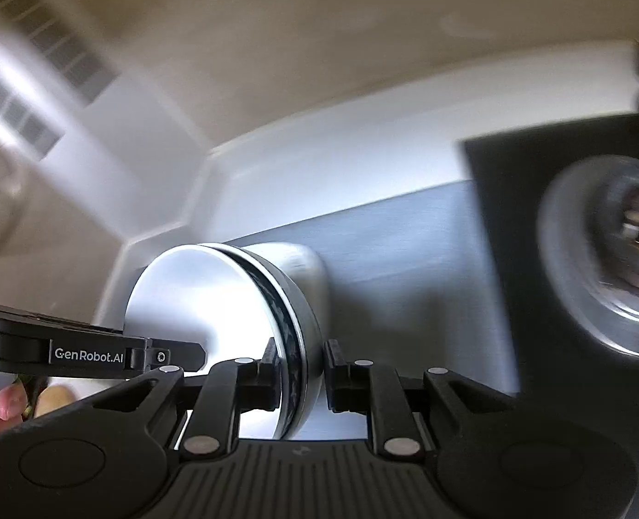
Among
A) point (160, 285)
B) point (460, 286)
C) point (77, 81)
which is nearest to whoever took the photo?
point (160, 285)

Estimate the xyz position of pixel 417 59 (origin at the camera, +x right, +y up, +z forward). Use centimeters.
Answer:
(12.3, 24.6, 35.8)

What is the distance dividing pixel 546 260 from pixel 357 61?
1.024ft

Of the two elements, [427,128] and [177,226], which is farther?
[177,226]

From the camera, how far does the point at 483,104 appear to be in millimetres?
365

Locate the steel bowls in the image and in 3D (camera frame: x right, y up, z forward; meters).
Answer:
[216, 301], at (-0.056, -0.023, 0.178)

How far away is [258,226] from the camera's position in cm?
44.1

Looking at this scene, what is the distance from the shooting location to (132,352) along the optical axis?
13.8 centimetres

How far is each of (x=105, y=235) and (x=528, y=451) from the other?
0.577 meters

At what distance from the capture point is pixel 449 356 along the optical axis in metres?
0.246

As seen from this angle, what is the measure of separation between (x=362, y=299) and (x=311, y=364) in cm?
18.1

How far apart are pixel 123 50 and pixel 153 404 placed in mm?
489

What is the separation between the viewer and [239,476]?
0.047 metres

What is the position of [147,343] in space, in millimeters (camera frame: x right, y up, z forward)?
(-84, -41, 150)

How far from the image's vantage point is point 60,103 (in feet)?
0.918

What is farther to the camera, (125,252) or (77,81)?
(125,252)

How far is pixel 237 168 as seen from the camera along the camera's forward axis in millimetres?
527

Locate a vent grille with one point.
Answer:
(53, 36)

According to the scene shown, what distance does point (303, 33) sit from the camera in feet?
1.126
